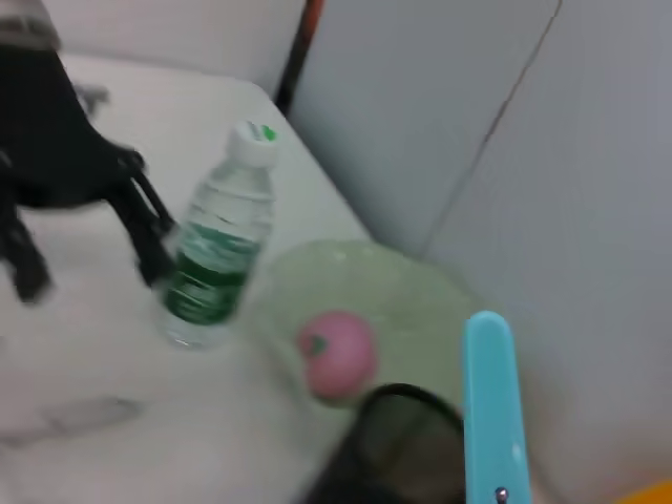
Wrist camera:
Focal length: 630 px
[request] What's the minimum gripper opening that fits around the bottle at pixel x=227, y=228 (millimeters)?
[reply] ~53 mm
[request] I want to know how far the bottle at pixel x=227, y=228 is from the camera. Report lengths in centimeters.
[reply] ~42.3 cm
